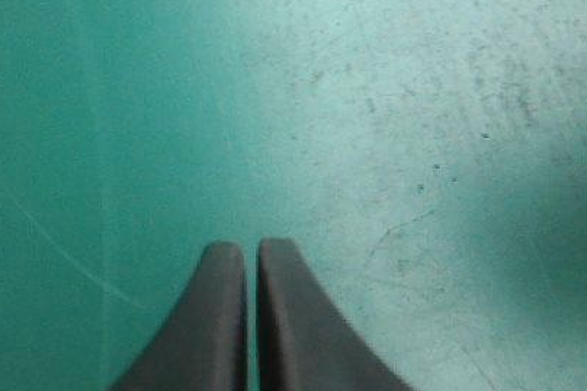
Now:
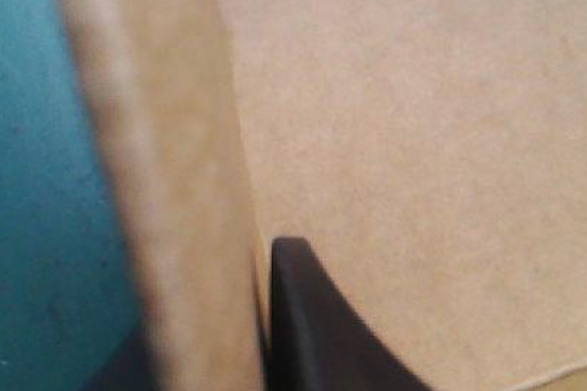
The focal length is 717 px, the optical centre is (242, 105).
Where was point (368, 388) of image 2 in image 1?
on the gripper
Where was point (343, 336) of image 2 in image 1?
on the gripper
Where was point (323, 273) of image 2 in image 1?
on the gripper
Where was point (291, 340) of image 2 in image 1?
on the gripper
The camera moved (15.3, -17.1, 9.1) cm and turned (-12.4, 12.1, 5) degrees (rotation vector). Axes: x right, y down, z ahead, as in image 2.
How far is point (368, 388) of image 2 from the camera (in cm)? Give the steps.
Same point in image 1: it moves with the camera, so can't triangulate
Depth by eye ≈ 7.4 cm
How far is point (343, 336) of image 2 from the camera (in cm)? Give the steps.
Same point in image 1: it moves with the camera, so can't triangulate
Depth by eye ≈ 8.5 cm
